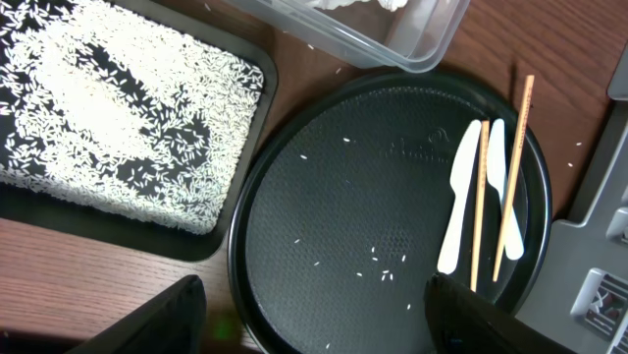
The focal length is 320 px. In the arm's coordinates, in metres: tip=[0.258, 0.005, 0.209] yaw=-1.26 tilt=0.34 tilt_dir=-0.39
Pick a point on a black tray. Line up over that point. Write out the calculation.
Black tray: at (31, 207)
Going straight down, the gripper lands at: (265, 169)
Error right in the image ≈ -0.190 m
Error up in the image ≈ -0.026 m
Image right, in the arm's axes = (cos(yaw), sin(yaw)) = (cos(-1.26), sin(-1.26)) = (0.306, -0.952)
Image up, in the arm's axes = (-sin(yaw), cos(yaw)) = (0.952, 0.306)
Move = error right × image right + error up × image up = -0.190 × (0.306, -0.952) + (-0.026) × (0.952, 0.306) = (-0.083, 0.173) m
New position = tip + move = (0.258, 0.005) + (-0.083, 0.173) = (0.175, 0.178) m
Length of the move = √((-0.083)² + 0.173²) = 0.192 m
Already lined up (within 0.02 m)? 0.192 ≥ 0.02, so no
